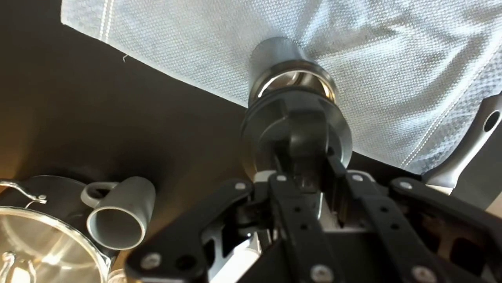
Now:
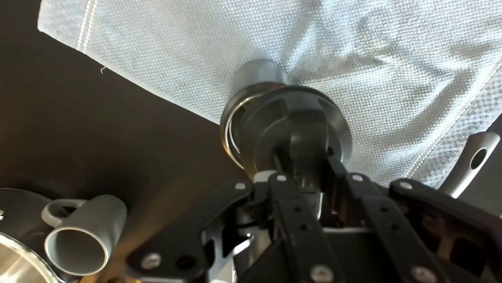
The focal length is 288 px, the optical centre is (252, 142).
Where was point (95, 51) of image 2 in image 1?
[117, 40]
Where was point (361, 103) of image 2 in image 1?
[375, 75]
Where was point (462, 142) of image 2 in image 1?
[475, 106]
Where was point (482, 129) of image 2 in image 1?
[495, 93]
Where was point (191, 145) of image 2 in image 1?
[212, 125]
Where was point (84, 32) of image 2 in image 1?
[105, 22]
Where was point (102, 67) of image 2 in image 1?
[124, 55]
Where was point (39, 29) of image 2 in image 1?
[62, 22]
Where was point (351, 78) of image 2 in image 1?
[365, 50]
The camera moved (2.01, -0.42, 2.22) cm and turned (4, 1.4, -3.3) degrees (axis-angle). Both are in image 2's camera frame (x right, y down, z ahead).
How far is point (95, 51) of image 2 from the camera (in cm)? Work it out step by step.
In image 1: (117, 40)
Lens distortion: small
With the camera's turn undone = (117, 40) rotated by (-4, -1.4, 3.3) degrees = (117, 53)
Shift in x = 117 - 95 = 22 px
Pixels from centre = 117 - 252 = -135 px
Depth = (focal length * move right - pixels from centre * move ahead) / shift = (288 * 2.01 - (-135) * 2.22) / 22 = (578.88 - (-299.7)) / 22 = 878.58 / 22 = 39.9 cm
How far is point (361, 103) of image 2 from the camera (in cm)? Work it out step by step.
In image 1: (375, 75)
Lens distortion: small
With the camera's turn undone = (375, 75) rotated by (-4, -1.4, 3.3) degrees = (368, 103)
Shift in x = 368 - 361 = 7 px, too small to triangulate
Depth by eye ≈ 44.0 cm
